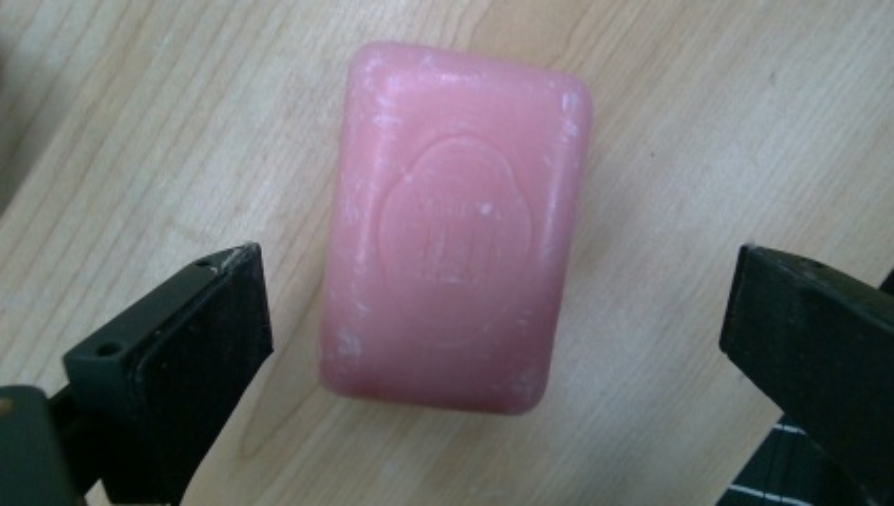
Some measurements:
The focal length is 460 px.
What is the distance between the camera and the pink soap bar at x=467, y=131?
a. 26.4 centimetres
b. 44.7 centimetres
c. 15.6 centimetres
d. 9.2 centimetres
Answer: d.
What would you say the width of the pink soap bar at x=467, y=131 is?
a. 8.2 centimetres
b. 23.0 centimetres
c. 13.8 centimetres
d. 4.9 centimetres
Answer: d.
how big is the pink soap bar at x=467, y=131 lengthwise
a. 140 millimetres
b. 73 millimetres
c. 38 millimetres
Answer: b.
